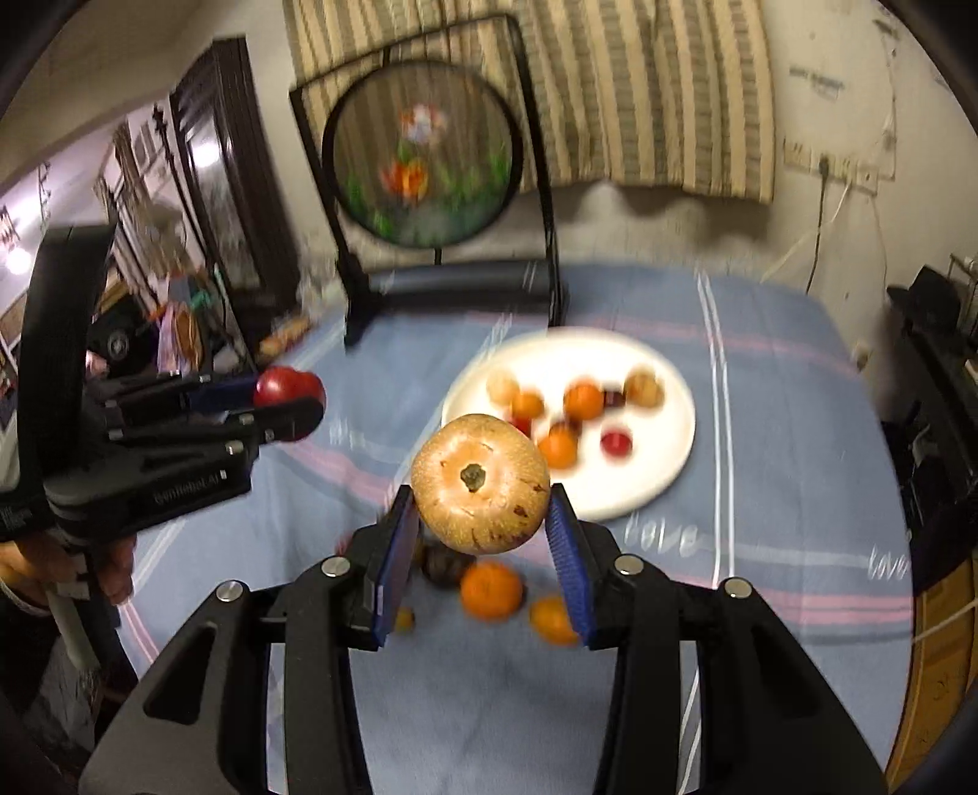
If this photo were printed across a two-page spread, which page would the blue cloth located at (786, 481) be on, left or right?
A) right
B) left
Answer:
A)
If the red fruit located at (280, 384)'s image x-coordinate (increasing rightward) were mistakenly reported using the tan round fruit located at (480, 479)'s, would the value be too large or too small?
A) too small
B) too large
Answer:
B)
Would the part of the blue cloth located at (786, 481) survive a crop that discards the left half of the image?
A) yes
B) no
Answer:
A)
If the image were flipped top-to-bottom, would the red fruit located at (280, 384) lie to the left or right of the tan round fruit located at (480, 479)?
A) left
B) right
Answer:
A)
